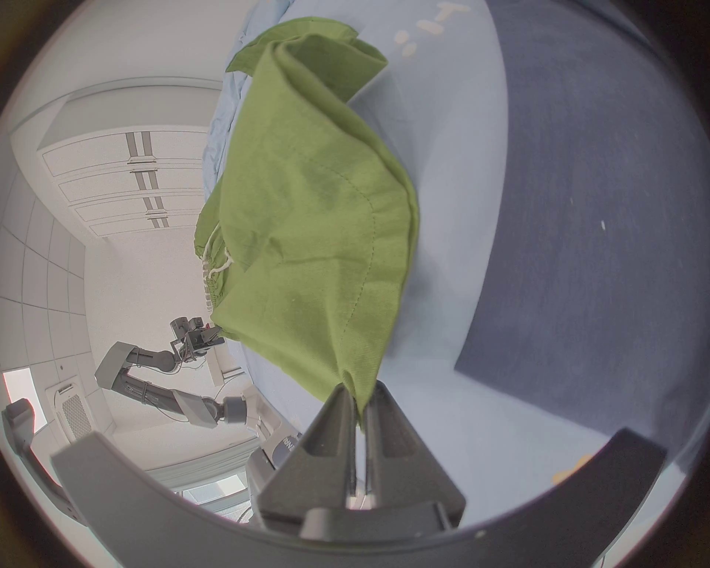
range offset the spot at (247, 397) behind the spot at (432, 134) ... 40.4 cm.
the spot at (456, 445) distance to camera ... 7.7 cm.
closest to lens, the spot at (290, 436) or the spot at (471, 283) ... The spot at (471, 283).
